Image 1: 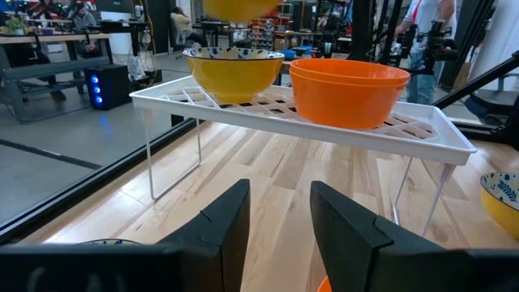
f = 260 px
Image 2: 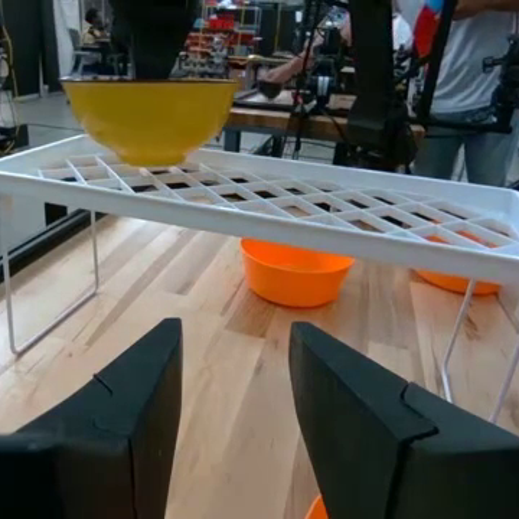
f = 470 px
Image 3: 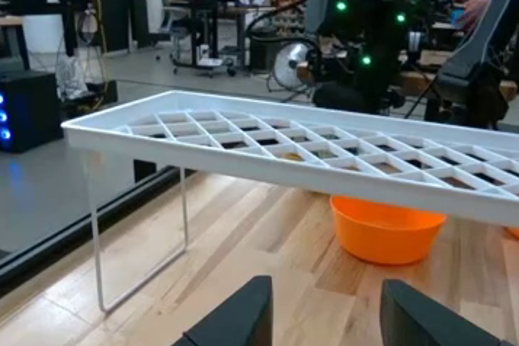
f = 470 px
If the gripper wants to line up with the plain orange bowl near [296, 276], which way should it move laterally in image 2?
Right.
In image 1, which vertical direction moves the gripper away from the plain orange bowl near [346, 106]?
Down.
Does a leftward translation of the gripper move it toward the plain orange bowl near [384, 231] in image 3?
No.
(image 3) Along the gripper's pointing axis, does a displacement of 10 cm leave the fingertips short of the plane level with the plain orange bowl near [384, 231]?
Yes.
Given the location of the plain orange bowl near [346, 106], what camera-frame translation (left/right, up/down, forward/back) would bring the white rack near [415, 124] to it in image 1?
9.4 cm to the left / 1.2 cm up / 5.1 cm back.
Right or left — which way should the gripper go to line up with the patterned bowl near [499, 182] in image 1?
Right.
